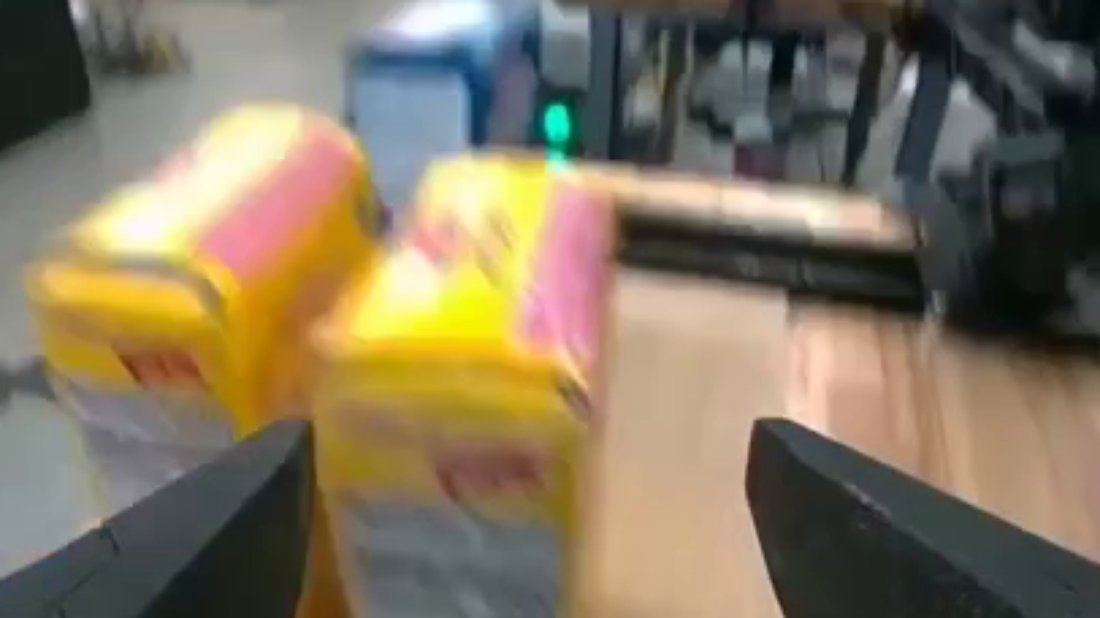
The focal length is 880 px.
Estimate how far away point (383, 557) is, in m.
0.15
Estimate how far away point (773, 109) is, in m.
2.69
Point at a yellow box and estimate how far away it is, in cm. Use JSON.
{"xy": [182, 285], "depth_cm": 14.6}
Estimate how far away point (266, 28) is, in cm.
445.2
